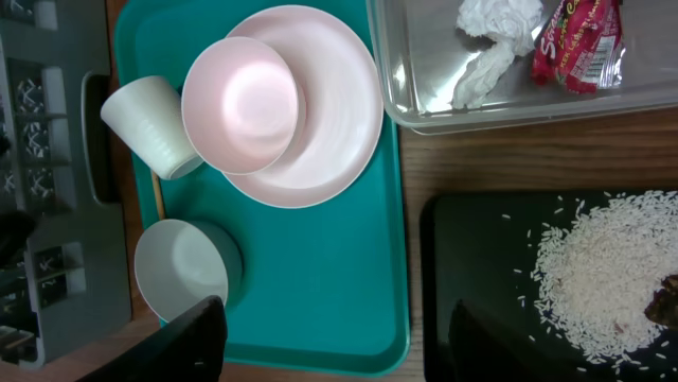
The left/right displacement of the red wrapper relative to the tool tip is 169 mm right.
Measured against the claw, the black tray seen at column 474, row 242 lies right.
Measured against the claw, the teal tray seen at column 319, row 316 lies left.
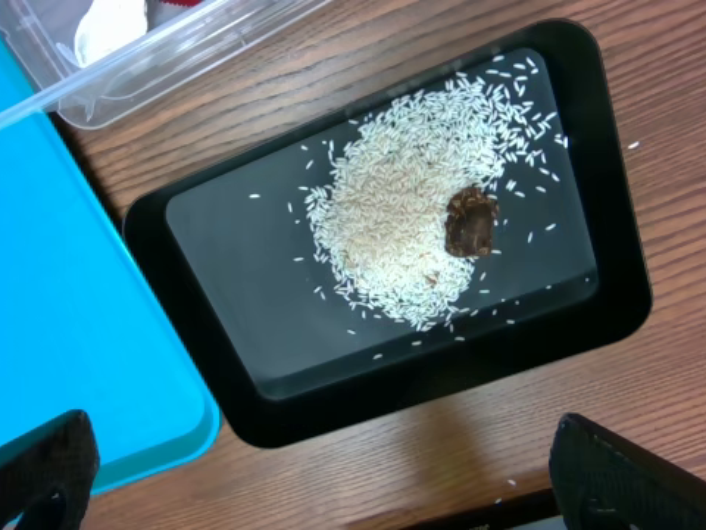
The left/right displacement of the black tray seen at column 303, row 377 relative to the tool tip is 14 mm left.
